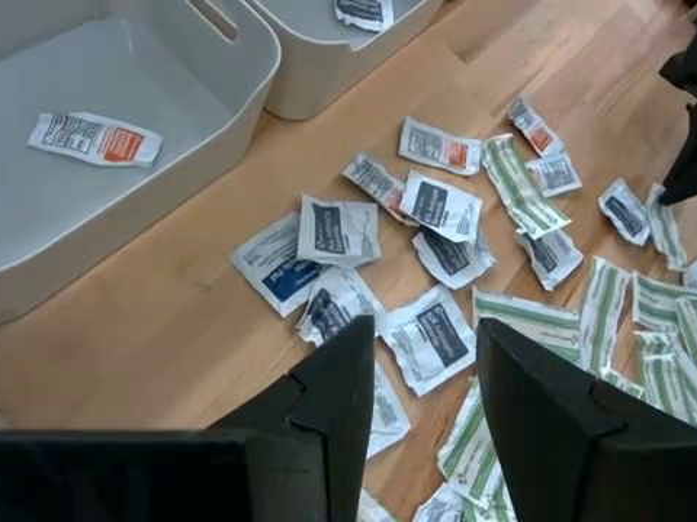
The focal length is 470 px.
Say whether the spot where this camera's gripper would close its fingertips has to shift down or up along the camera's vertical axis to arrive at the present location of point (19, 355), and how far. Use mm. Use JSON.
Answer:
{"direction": "down", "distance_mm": 25}

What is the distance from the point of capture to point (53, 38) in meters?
0.290

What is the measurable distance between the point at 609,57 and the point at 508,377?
47.5 cm

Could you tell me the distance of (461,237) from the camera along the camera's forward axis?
306 mm

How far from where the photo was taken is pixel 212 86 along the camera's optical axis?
0.298 metres

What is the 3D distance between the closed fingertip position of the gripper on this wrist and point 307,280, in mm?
175

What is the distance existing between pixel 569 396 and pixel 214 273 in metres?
0.231

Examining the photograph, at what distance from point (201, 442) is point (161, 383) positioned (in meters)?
0.230

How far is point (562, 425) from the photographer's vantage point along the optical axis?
6.4 cm

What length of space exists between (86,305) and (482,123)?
11.59 inches

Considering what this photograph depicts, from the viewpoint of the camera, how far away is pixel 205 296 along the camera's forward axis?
26.5cm

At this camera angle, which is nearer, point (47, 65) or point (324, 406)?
point (324, 406)

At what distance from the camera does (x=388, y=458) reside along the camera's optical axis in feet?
0.846

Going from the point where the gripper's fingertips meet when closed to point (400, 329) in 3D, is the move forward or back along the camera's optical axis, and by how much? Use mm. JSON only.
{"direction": "forward", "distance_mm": 176}

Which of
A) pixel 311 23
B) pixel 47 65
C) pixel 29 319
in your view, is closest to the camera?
pixel 29 319

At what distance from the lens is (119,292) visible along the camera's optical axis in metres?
0.255

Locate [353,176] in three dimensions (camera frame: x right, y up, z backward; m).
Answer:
(0.004, 0.056, -0.312)

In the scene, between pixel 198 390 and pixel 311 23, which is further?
pixel 311 23

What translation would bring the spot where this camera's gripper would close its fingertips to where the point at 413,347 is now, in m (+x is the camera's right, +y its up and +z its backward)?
(0.020, -0.032, -0.174)

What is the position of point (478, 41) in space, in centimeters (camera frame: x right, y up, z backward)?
(11.1, 18.8, -39.3)

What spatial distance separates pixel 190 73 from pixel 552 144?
10.87 inches

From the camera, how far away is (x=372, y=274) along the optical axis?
0.294 meters

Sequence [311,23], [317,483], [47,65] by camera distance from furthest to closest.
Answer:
[311,23] > [47,65] > [317,483]

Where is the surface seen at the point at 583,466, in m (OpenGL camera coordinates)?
(0.031, -0.027, -0.059)

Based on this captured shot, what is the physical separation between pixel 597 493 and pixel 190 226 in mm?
256

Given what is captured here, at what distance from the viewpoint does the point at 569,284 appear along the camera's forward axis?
1.090ft

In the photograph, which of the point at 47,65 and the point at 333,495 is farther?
the point at 47,65
